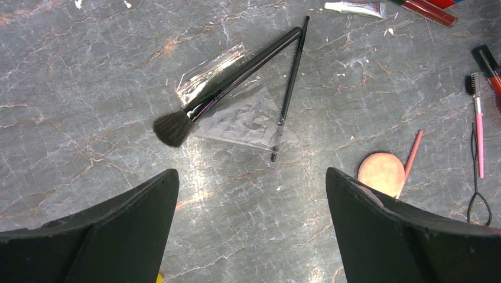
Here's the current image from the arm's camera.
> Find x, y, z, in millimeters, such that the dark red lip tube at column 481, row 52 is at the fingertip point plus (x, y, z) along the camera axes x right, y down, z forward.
(263, -122, 142)
